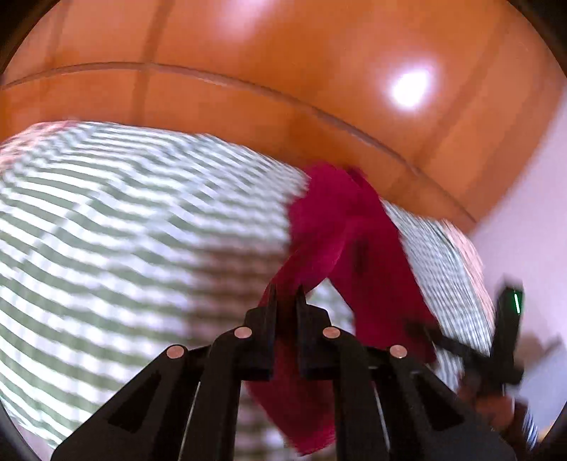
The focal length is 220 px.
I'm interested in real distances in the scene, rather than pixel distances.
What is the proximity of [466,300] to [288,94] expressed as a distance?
31.50 inches

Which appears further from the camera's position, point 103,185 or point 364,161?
point 364,161

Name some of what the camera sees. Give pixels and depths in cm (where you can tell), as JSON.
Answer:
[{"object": "white wall", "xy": [525, 231]}, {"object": "dark red garment", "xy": [340, 227]}, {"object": "green-and-white checked bed cover", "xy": [106, 231], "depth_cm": 21.5}, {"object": "glossy orange wooden panelled wall", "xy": [284, 71], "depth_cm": 38.7}]

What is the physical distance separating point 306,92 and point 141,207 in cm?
42.6

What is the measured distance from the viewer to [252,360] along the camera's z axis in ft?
0.216

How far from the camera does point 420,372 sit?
51 millimetres

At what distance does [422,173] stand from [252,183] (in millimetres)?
575

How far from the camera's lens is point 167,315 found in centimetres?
19.1

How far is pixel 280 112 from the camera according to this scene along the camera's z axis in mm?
464

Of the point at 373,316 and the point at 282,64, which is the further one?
the point at 282,64

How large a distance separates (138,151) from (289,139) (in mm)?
362

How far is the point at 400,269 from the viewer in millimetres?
352

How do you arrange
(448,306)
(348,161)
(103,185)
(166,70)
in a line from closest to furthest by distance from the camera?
1. (103,185)
2. (166,70)
3. (448,306)
4. (348,161)

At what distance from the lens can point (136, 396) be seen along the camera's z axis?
0.042 metres

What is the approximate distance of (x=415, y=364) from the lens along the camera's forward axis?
55 mm

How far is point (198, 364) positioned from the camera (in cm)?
6.3

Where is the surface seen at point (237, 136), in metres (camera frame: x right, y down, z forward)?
(-0.115, -0.255, 0.503)

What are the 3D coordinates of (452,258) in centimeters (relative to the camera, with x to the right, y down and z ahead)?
(62.7, 7.6, 63.0)
